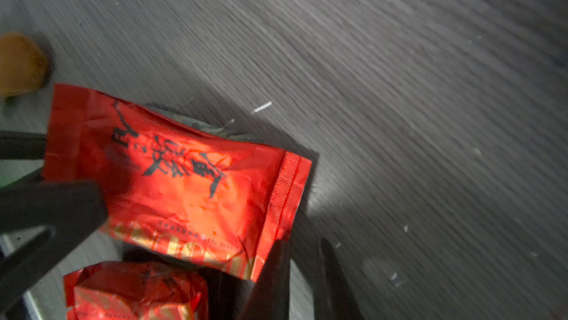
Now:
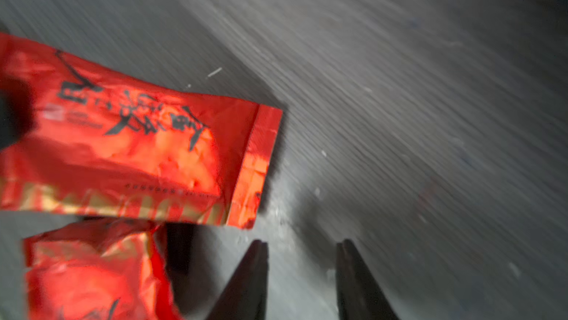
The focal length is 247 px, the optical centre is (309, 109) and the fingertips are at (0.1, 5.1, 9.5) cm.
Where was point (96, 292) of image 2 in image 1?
out of view
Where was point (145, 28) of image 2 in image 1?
[183, 48]
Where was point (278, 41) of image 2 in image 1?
[345, 73]
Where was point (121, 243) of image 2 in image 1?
[159, 310]
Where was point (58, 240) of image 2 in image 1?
[95, 290]
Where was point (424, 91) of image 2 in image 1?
out of view
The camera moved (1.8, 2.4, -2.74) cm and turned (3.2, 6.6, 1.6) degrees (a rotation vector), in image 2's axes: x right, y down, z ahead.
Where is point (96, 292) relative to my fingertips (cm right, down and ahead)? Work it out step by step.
Match in image 1: out of view, so can't triangulate
Estimated depth ≈ 11.4 cm
Right of the camera ≈ -9.9 cm
Down from the camera ≈ 7.9 cm
From the fingertips = (right, down, depth) - fingertips = (-9.9, 7.9, 11.4) - (0.1, 5.1, 9.5) = (-10.0, 2.8, 1.9) cm
Between the fingers? no
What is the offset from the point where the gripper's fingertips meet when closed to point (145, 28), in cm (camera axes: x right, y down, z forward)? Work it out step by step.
Match in image 1: (183, 48)
Lens distortion: small
With the camera's turn undone = (183, 48) rotated by (-3.2, -6.6, -1.6) degrees = (145, 63)
Disparity in y = 63 - 28 = 35 px
Pixels from centre = 63 - 109 = -46 px
Depth = (focal length · move down - pixels from centre · move ahead) / disparity = (247 · 2.4 - (-46) · (-2.74)) / 35 = (592.8 - 126.04) / 35 = 466.76 / 35 = 13.3 cm
Right of the camera ≈ -8.8 cm
Down from the camera ≈ -4.1 cm
From the fingertips = (right, down, depth) - fingertips = (-8.8, -4.1, 13.3) - (0.1, 5.1, 9.5) = (-8.9, -9.2, 3.8) cm
Between the fingers? no
